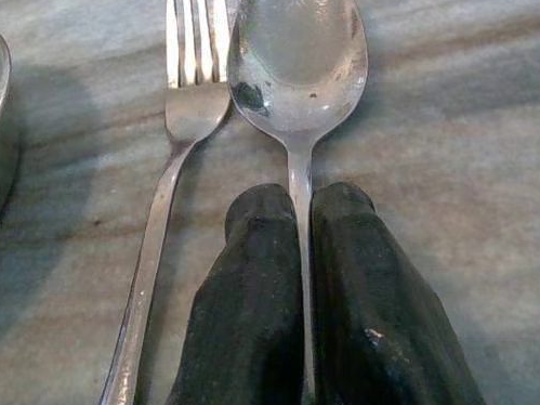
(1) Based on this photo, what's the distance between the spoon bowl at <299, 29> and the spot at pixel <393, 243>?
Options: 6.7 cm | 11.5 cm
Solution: 6.7 cm
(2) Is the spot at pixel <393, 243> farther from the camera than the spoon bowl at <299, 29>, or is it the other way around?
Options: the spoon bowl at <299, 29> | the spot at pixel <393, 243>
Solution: the spoon bowl at <299, 29>
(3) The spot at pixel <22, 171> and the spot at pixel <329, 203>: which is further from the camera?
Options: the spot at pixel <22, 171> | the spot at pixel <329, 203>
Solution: the spot at pixel <22, 171>
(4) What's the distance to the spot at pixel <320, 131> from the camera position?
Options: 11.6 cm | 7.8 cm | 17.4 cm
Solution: 11.6 cm
